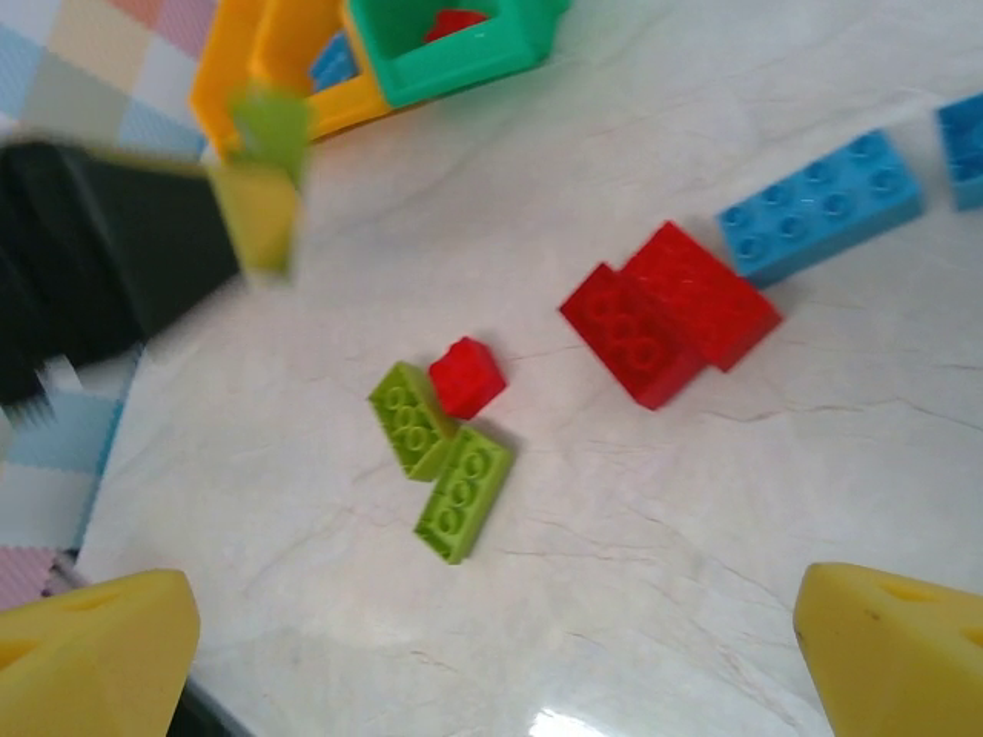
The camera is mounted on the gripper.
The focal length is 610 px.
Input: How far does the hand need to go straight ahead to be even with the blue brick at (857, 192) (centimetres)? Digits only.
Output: 15.4
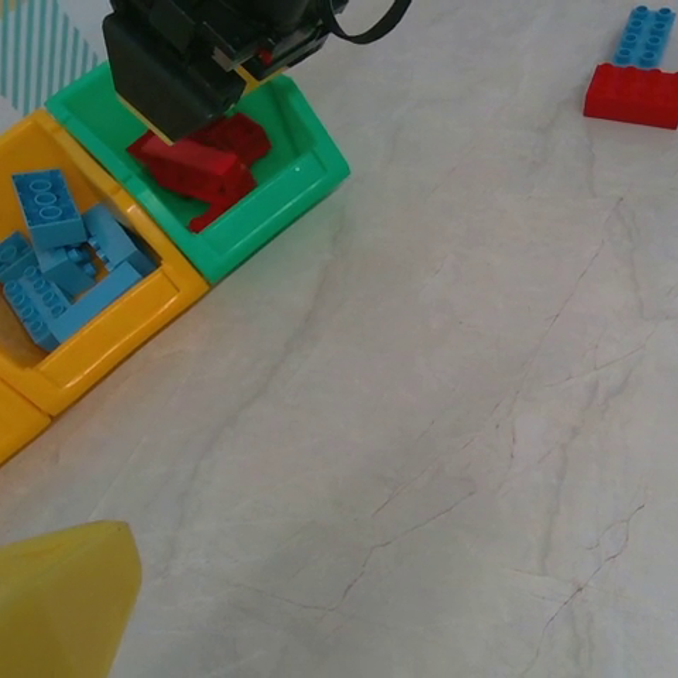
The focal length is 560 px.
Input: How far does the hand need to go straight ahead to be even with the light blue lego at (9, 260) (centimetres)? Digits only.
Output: 31.0
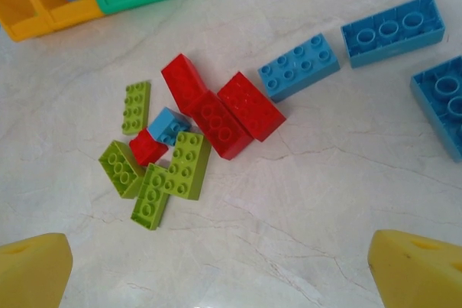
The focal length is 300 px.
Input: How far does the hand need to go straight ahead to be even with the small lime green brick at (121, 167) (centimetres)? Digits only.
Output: 21.3
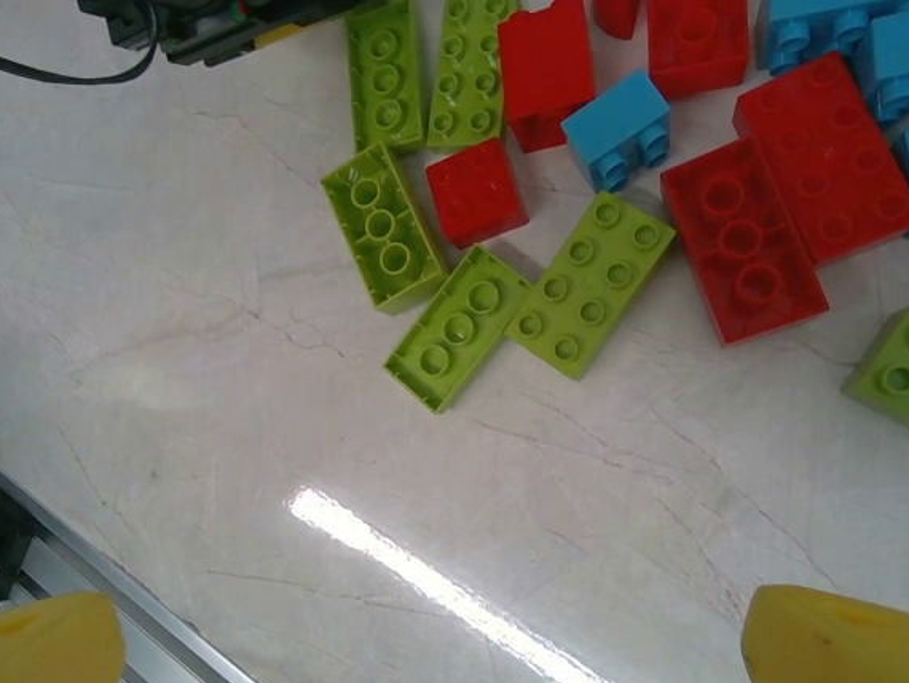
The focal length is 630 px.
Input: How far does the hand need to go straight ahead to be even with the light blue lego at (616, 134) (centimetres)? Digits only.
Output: 16.3
